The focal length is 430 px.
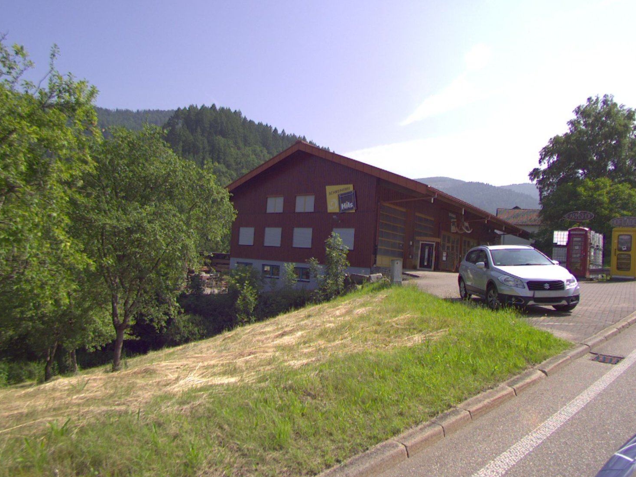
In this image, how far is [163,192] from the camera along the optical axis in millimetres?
11952

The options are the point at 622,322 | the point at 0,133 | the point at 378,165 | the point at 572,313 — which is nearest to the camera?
the point at 0,133

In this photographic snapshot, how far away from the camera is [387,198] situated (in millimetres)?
31366

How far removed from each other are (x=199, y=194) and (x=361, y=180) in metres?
20.0

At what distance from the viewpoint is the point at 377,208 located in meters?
30.1

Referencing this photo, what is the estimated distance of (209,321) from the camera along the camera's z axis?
2724cm

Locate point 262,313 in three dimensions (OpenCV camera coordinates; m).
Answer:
(-3.44, 4.50, 26.39)

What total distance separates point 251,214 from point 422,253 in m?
14.5

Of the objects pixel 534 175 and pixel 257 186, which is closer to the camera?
pixel 257 186

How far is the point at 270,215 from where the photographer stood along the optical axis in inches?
1402

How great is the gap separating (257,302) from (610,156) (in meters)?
48.5

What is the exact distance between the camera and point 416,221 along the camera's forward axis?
35986mm

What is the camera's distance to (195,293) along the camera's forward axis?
2906cm

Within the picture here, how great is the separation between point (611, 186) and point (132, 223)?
51.6 m

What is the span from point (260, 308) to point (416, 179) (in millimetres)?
12361

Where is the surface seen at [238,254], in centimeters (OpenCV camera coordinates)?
(-709, 139, 3754)

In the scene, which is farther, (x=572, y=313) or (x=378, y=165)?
(x=378, y=165)

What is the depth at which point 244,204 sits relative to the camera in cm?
3757

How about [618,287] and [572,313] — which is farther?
[618,287]

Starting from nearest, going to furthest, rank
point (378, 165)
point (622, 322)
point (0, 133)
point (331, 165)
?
point (0, 133) → point (622, 322) → point (378, 165) → point (331, 165)

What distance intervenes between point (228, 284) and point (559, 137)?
49.2m

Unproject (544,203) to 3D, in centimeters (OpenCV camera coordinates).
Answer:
(2978, -444, 5962)

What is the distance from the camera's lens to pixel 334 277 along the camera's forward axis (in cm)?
2073
